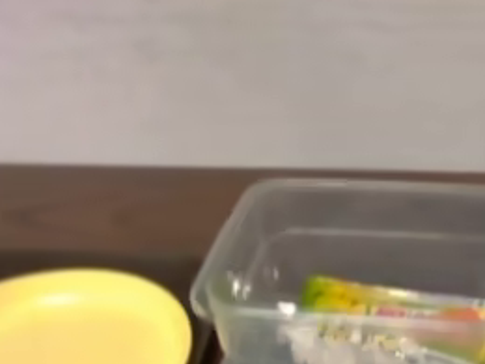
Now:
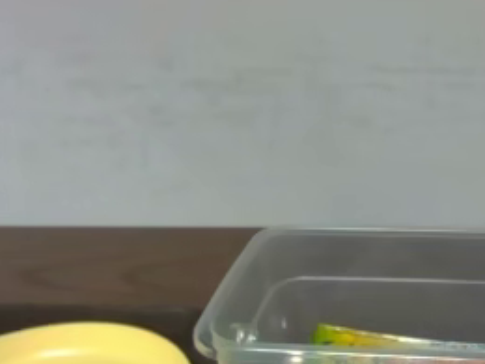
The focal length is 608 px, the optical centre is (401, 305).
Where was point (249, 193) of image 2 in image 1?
[239, 133]
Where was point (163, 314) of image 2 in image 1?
[157, 261]
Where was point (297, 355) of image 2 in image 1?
[290, 313]
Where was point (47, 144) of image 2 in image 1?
[31, 80]
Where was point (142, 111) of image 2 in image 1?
[128, 46]
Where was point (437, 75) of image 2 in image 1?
[432, 14]
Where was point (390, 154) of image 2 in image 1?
[383, 95]
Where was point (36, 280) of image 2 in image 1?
[28, 223]
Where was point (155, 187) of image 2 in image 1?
[144, 126]
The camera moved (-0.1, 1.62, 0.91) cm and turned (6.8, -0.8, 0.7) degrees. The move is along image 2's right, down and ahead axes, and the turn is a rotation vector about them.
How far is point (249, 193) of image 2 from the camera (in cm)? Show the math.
In image 1: (239, 133)
Lens distortion: small
Without the rotation = (239, 133) rotated by (-6.8, 0.8, -0.7) degrees = (250, 211)
Shift in y = 211 − 193 = 18 px
Pixels from centre = 211 − 305 = -94 px
Depth = (focal length × move down − pixels from centre × move ahead) ÷ shift = (608 × 1.62 − (-94) × 0.91) ÷ 18 = (984.96 − (-85.54)) ÷ 18 = 1070.5 ÷ 18 = 59.5 cm
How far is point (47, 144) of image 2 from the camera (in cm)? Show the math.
In image 1: (31, 80)
Lens distortion: too large to triangulate
Estimated depth ≈ 57.6 cm
